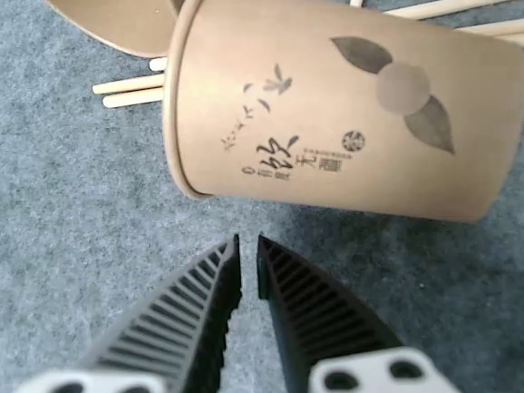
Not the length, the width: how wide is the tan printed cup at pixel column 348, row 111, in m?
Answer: 0.05 metres
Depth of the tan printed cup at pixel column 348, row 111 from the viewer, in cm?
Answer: 9 centimetres
